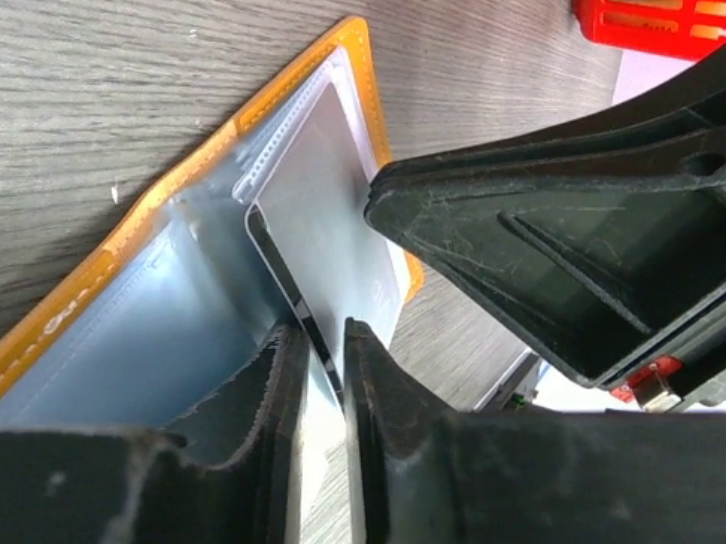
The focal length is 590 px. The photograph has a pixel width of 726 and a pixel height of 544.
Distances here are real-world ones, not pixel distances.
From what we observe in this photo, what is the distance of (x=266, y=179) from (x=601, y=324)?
102 mm

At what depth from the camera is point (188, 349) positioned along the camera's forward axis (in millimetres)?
122

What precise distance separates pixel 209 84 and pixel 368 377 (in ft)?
0.23

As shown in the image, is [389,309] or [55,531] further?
[389,309]

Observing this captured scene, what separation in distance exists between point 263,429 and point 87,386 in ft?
0.15

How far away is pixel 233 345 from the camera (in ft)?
0.44

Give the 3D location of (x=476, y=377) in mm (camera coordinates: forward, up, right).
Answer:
(383, -68, 73)

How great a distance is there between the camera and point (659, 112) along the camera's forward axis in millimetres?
156

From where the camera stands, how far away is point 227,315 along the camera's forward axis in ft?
0.43

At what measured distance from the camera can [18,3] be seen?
85mm

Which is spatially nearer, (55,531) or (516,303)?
(55,531)

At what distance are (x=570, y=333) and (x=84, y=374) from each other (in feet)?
0.42

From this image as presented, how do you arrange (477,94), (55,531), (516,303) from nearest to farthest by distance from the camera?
(55,531) → (516,303) → (477,94)

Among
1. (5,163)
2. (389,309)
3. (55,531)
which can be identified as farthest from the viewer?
(389,309)

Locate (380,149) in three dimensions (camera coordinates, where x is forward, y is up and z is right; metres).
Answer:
(0.189, 0.039, 0.006)

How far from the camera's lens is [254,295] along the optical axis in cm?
13.7

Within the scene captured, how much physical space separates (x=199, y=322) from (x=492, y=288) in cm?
8.3

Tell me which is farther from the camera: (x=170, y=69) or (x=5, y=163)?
(x=170, y=69)

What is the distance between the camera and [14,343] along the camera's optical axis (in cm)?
9.4

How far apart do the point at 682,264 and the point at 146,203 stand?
13.0 cm

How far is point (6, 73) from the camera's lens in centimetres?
8.6

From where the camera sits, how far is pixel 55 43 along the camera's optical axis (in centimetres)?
9.1

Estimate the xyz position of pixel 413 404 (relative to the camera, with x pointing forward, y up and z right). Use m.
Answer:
(0.088, -0.020, 0.008)
